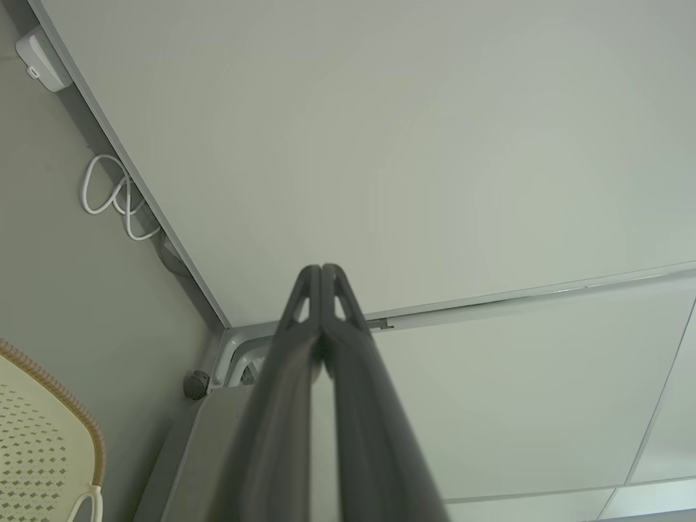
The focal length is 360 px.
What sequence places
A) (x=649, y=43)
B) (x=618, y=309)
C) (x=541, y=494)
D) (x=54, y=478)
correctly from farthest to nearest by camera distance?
1. (x=541, y=494)
2. (x=618, y=309)
3. (x=649, y=43)
4. (x=54, y=478)

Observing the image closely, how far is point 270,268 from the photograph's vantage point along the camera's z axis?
79.8cm

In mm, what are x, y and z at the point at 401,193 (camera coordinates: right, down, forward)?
(105, -131, 688)

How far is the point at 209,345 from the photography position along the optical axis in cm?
91.6

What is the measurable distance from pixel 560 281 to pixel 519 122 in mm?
390

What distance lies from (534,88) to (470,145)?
13.2 cm

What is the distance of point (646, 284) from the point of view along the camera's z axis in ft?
2.622

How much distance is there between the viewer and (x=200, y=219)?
725 millimetres

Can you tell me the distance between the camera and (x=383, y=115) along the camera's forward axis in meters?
0.604

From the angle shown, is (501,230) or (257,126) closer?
(257,126)

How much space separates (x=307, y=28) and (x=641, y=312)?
0.949 metres

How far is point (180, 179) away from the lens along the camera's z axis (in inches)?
26.51

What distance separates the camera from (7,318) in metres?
0.456

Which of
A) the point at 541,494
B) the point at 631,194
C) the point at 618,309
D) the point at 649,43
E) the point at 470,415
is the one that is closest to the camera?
the point at 649,43

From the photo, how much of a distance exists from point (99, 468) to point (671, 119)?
1.023m

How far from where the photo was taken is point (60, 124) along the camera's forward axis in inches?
23.34

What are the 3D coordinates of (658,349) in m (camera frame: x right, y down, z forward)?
(0.792, 0.227, 0.906)

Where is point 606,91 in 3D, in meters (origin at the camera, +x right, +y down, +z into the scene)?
(0.433, -0.284, 0.583)

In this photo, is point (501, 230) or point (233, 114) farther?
point (501, 230)

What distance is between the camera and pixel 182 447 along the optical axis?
738 mm

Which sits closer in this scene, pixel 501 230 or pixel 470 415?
pixel 501 230

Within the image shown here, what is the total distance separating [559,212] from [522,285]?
7.28 inches

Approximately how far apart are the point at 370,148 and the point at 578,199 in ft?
1.382
